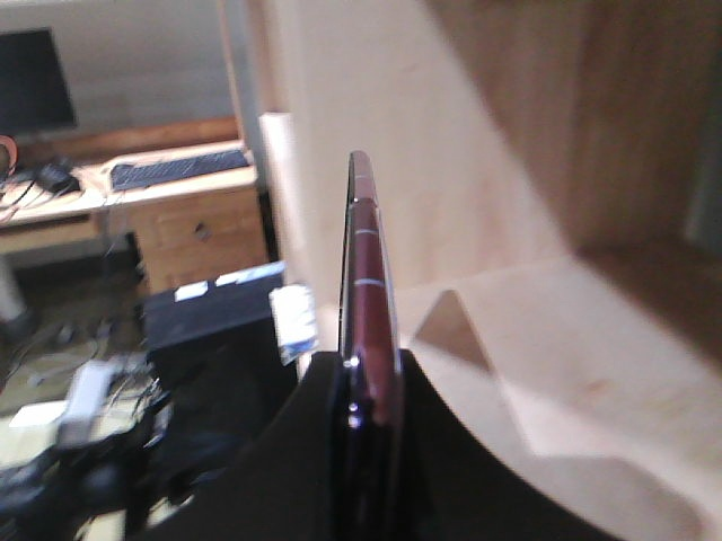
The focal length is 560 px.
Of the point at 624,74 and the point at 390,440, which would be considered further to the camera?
the point at 624,74

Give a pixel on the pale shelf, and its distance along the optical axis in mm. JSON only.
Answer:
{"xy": [587, 339], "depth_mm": 360}

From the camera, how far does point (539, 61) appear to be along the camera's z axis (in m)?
0.363

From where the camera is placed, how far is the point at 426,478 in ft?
0.234

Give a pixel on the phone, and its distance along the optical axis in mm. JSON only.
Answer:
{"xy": [363, 259], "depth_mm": 119}

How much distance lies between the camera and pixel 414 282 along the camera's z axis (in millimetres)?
412

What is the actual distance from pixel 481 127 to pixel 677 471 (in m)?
0.226

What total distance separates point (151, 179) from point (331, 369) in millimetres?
1911

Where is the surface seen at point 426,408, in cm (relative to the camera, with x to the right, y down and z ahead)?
(1.0, 2.5, 9.1)

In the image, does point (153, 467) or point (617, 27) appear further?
point (153, 467)

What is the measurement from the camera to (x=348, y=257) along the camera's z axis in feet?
0.410

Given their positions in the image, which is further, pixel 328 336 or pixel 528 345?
pixel 328 336

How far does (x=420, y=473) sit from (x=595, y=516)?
21.8 cm

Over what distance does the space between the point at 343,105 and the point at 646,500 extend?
261mm

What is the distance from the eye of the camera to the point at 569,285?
1.368ft

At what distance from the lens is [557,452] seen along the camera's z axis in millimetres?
279

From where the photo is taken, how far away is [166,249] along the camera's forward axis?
180.9cm

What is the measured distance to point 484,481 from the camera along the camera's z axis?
2.79 inches

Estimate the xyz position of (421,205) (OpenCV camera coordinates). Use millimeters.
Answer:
(41, -33, 386)
